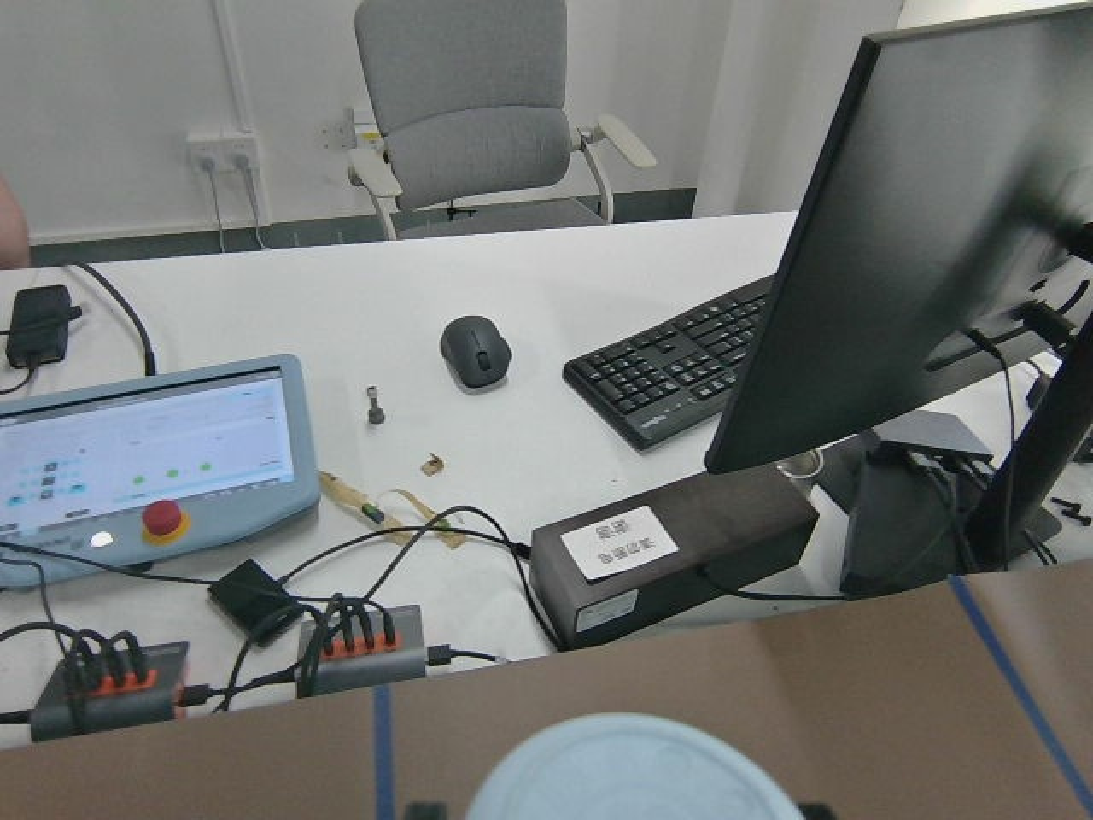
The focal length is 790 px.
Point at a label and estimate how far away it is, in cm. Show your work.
Position in the image: (617, 545)
Opposite edges: (574, 560), (662, 527)
Size in pixels = sqrt((662 - 574)**2 + (560 - 527)**2) = 94 px
Physical size ~ 7.8 cm
Distance from the camera = focal length * physical size / size in pixels = 790 * 7.8 / 94 = 65.6 cm
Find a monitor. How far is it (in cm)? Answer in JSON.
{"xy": [940, 243], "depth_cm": 49.4}
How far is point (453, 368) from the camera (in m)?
0.867
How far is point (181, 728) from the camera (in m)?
0.462
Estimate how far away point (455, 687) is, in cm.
48.9
